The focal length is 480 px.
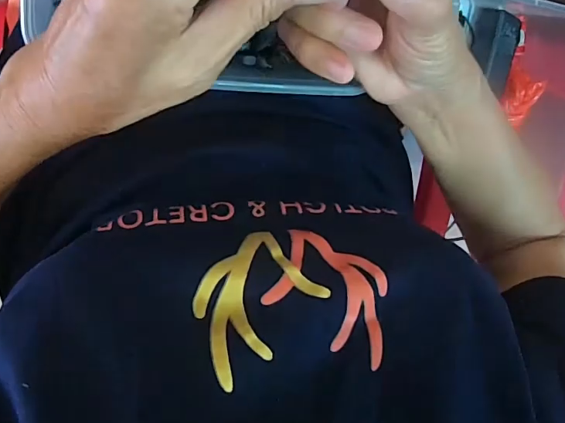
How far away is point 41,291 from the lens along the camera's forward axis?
0.17 m

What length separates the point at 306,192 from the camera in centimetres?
28.6

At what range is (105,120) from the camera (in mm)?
170

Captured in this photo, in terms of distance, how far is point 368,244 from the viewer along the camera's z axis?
8.70 inches

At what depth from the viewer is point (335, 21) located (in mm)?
188

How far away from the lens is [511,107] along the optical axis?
2.211 feet
